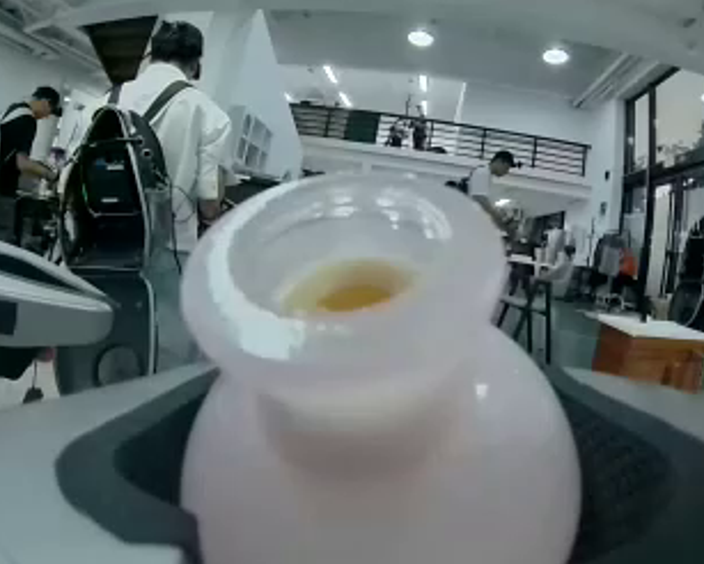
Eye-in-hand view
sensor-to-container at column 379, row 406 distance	0.06 metres.
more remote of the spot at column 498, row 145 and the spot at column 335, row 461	The spot at column 498, row 145.
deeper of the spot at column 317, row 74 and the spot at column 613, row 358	The spot at column 317, row 74.
